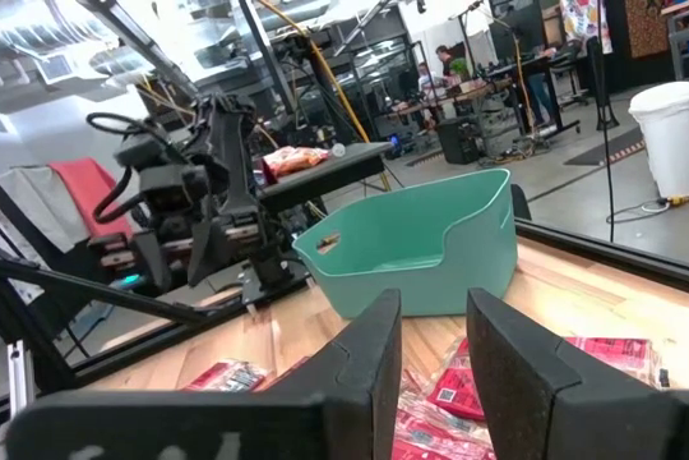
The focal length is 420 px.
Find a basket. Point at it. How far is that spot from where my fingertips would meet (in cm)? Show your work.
Where the fingertips would meet: pixel (441, 303), depth: about 10.9 cm
Basket: pixel (415, 249), depth: about 67.6 cm
Forward = object depth - fingertip depth = 67.6 - 10.9 = 56.7 cm
Right of the fingertips: about 1.3 cm
Down from the fingertips: about 1.0 cm
Total distance = sqrt(forward^2 + right^2 + down^2) = sqrt(56.7^2 + 1.3^2 + 1.0^2) = 56.7 cm
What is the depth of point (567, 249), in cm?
53.1
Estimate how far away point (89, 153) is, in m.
4.154
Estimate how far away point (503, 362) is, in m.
0.080
